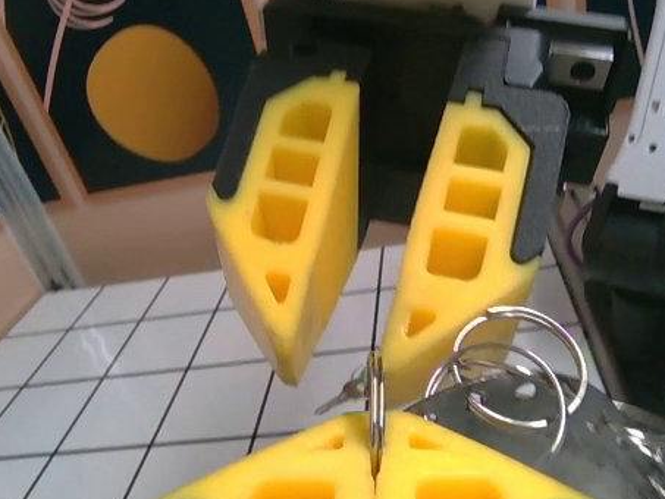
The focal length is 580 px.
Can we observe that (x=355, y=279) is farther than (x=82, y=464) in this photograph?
Yes

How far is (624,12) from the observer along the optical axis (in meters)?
0.600

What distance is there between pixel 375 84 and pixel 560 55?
0.152 ft

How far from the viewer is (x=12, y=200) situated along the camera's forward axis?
2.785 feet

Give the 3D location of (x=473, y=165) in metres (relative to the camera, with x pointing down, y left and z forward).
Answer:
(-0.019, -0.032, 0.128)

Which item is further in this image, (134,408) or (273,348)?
(134,408)

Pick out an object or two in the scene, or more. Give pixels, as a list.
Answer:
- keyring (376, 408)

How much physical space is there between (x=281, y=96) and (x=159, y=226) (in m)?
0.775

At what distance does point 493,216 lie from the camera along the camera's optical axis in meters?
0.119

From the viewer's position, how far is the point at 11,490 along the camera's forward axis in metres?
0.534

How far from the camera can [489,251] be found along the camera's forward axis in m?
0.110

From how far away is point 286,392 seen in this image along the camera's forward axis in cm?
55.3

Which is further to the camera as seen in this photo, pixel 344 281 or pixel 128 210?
pixel 128 210

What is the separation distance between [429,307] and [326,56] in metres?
0.065

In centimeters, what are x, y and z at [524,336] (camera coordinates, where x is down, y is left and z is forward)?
(8.2, -18.0, 53.5)

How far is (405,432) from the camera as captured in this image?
0.275 feet

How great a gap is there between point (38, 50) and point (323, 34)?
2.440 ft

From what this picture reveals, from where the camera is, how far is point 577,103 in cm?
14.8
